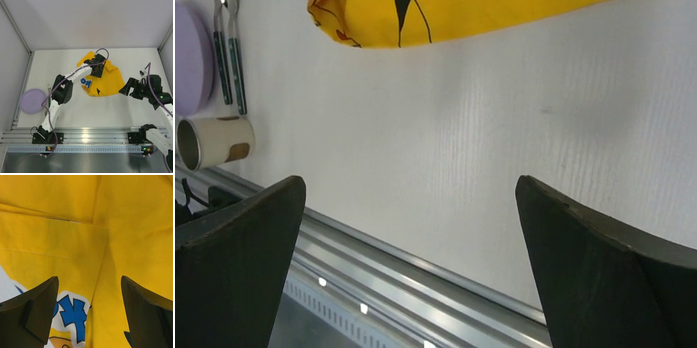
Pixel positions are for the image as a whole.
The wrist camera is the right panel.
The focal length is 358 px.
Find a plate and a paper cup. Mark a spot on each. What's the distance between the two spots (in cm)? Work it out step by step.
Plate: pixel (182, 57), depth ≈ 64.3 cm
Paper cup: pixel (214, 141), depth ≈ 49.5 cm
Difference across the image ≈ 20.8 cm
Depth difference = 64.3 − 49.5 = 14.8 cm
Total distance = √(difference across the image² + depth difference²) = √(20.8² + 14.8²) = 25.5 cm
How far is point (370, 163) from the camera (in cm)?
40.2
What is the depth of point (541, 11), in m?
0.269
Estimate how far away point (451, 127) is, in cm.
33.3
